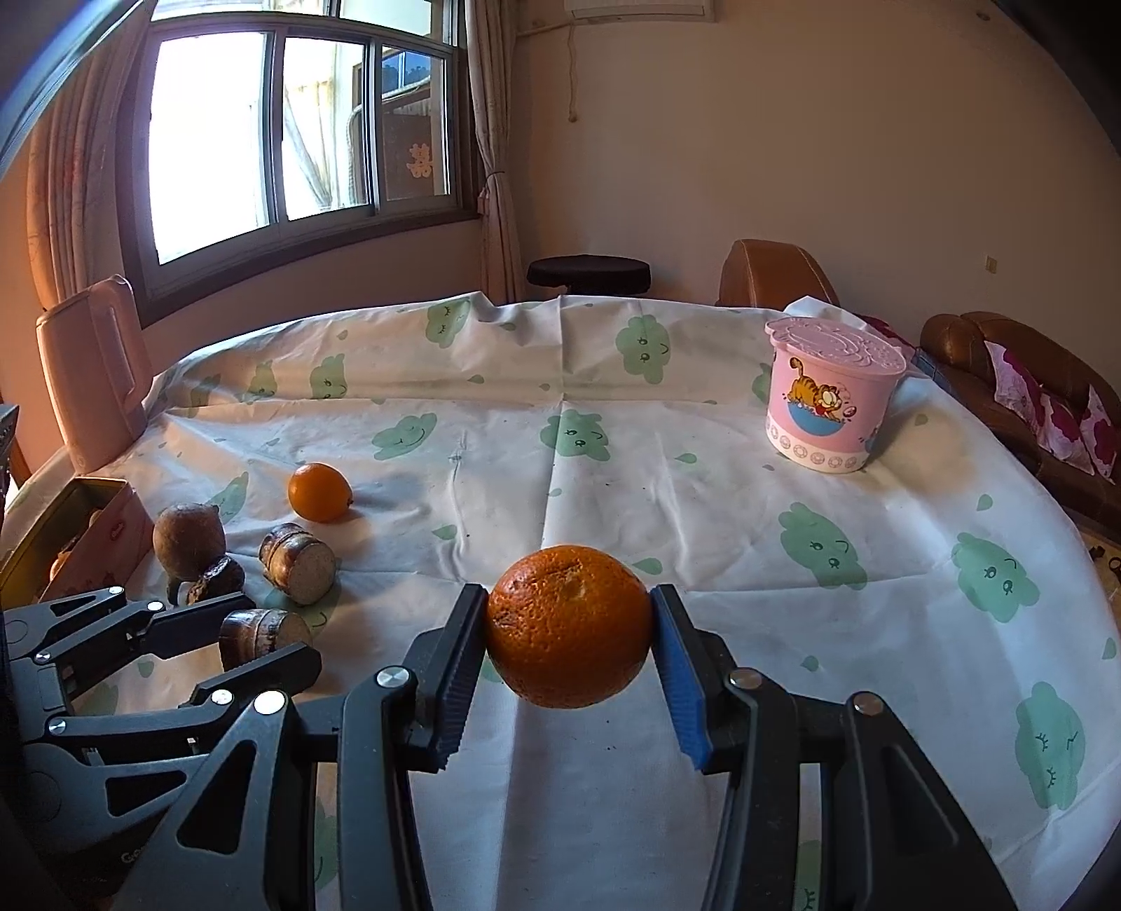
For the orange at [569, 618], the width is 4 cm.
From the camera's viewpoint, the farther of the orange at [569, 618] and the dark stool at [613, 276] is the dark stool.
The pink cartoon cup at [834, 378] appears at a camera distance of 21 cm.
